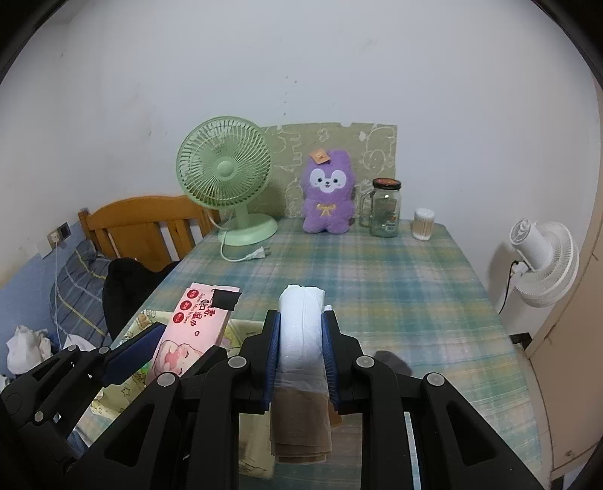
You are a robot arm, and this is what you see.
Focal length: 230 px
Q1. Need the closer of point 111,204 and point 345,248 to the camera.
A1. Point 345,248

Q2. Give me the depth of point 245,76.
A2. 0.49 m

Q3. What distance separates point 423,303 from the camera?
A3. 0.36 m

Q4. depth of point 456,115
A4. 0.44 m

